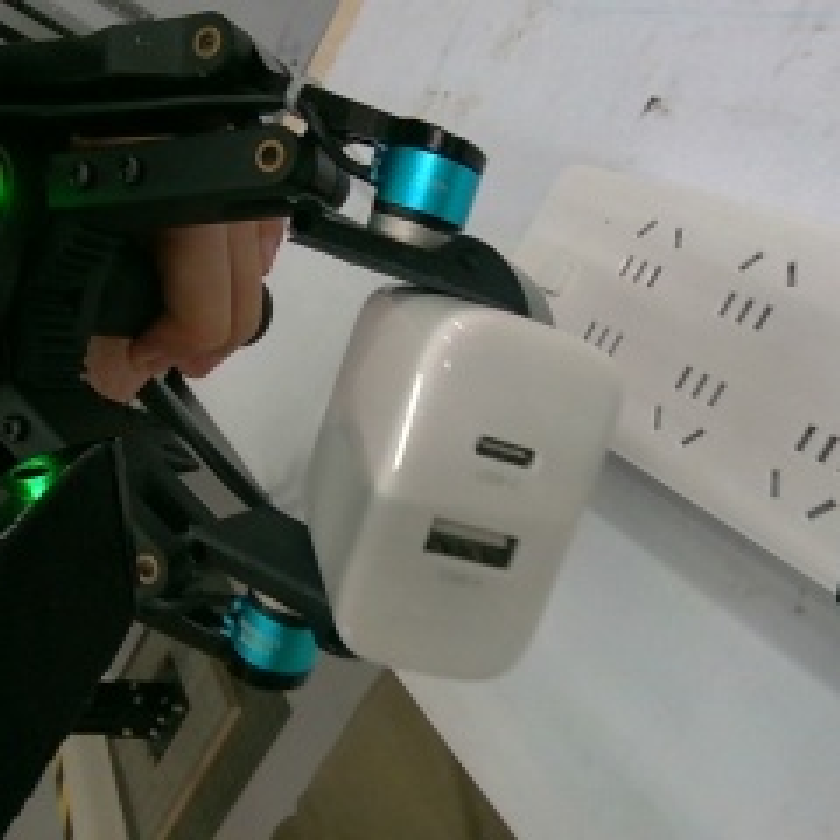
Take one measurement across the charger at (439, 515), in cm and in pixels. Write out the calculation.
Actual span ≈ 3.7 cm
Edge pixels: (390, 663), (505, 317)
Apparent span = √((505 - 390)² + (663 - 317)²) = 365 px
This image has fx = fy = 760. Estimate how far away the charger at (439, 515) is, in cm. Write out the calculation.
Distance = focal length · actual span / apparent span = 760 · 3.7 / 365 = 7.7 cm
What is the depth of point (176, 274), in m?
0.175
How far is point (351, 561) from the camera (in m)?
0.078
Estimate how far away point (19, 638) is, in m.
0.087
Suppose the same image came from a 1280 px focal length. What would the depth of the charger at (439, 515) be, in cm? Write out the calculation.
Distance = focal length · actual span / apparent span = 1280 · 3.7 / 365 = 13.0 cm
